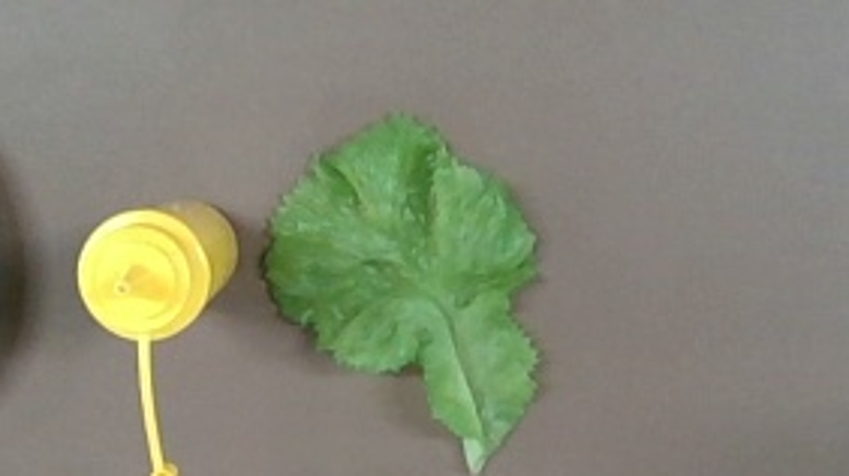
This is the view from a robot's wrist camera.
Hey, how wide's the leaf at (x=401, y=248)?
Answer:
about 13.9cm
Depth reading at the yellow squeeze bottle?
Answer:
about 40.9cm
